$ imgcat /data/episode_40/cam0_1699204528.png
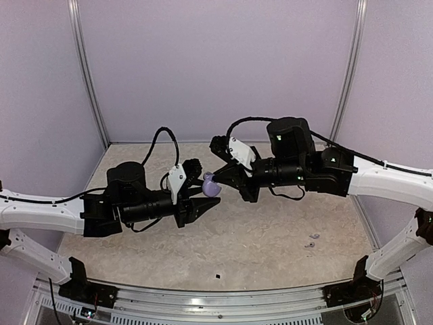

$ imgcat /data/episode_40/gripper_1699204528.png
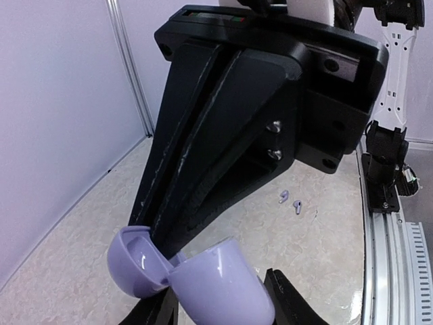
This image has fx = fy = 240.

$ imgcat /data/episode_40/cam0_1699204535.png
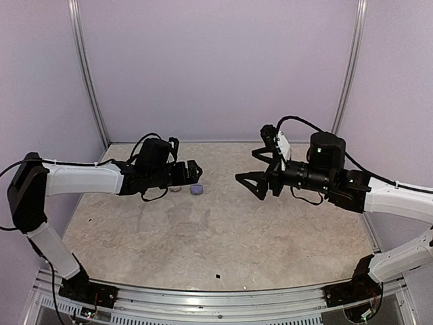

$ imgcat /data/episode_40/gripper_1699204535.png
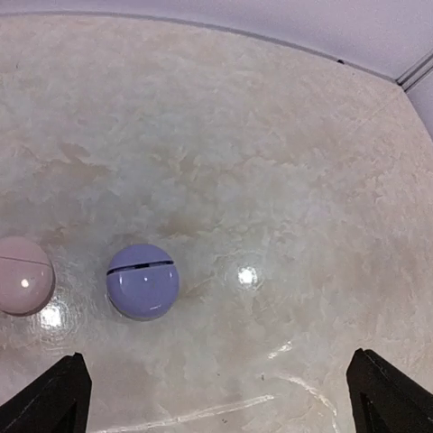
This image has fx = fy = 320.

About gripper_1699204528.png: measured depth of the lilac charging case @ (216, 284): 0.068 meters
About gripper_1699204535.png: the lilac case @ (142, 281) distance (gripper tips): 0.112 meters
